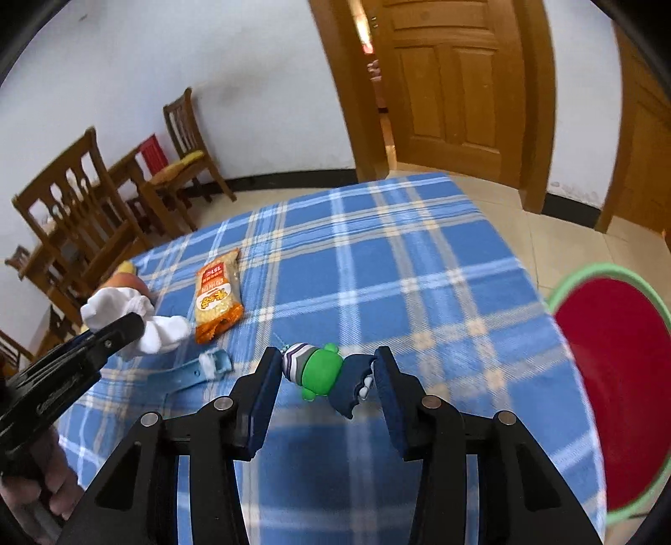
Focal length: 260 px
Work out how far the little green-and-navy toy at (325, 371) is from the camera's viewpoint.
A) 11 centimetres
B) 6 centimetres
A)
Work out how far the orange snack packet at (218, 289) is from the camera's viewpoint.
A) 21 centimetres
B) 41 centimetres
A)
Work out how far the blue strap at (195, 371) is from the camera's viewpoint.
A) 11 centimetres
B) 17 centimetres
C) 25 centimetres
D) 8 centimetres
B)
